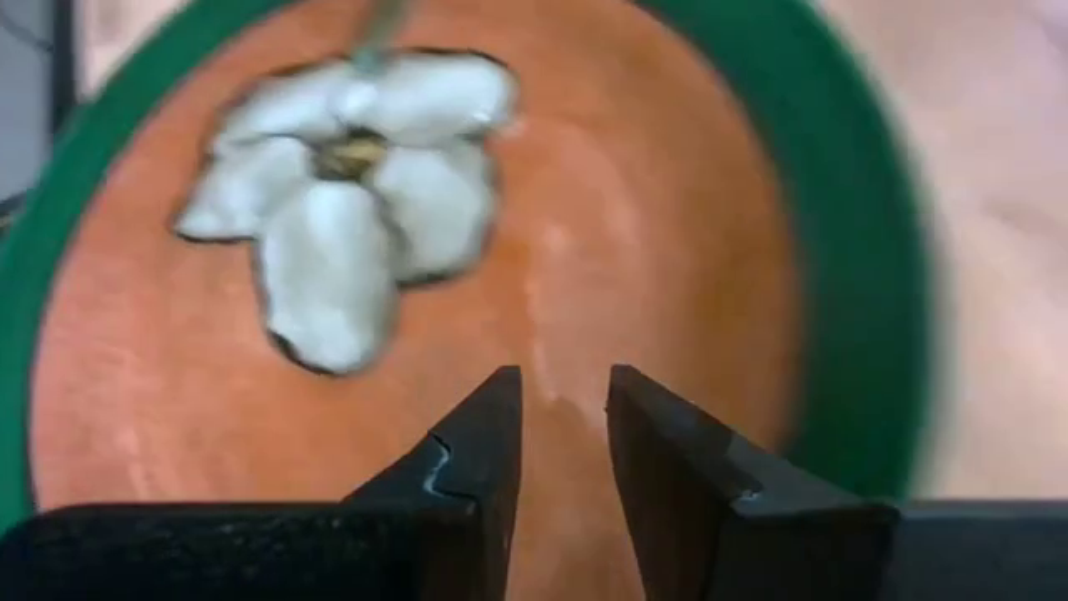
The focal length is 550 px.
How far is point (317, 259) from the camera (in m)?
0.160
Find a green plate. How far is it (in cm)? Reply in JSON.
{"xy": [770, 44], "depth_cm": 14.5}
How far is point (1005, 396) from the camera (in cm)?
12.3
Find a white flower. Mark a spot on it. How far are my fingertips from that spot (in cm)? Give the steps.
Where the fingertips would meet: at (584, 388), depth ≈ 10.9 cm
White flower: at (346, 177), depth ≈ 16.8 cm
Ahead = object depth − fingertip depth = 16.8 − 10.9 = 5.9 cm
Right of the fingertips ≈ -6.8 cm
Down from the fingertips ≈ -5.5 cm
Straight-line distance = √(ahead² + right² + down²) = √(5.9² + (-6.8)² + (-5.5)²) = 10.5 cm
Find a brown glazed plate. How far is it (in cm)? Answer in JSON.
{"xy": [706, 249], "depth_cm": 14.1}
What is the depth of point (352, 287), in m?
0.157
